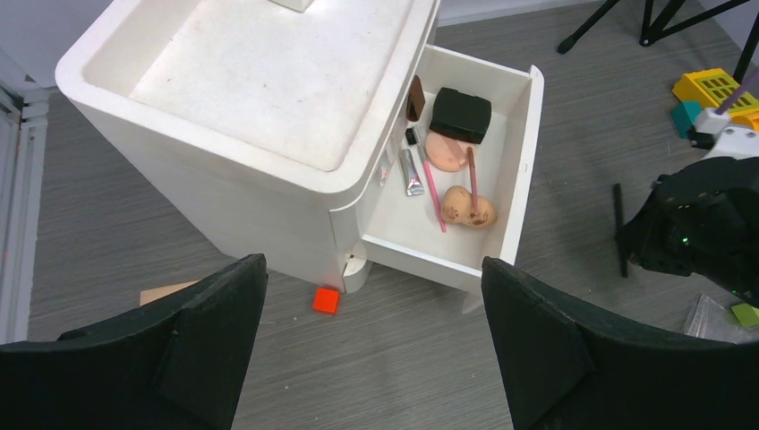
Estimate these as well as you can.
Were the small tube at x=414, y=188 dragged directly toward the gripper, would it drift left or right in this view?
left
Using top-left origin pixel coordinates, which of the small tube at x=414, y=188 or the small red cube at x=328, y=296 has the maximum vertical coordinate?
the small red cube
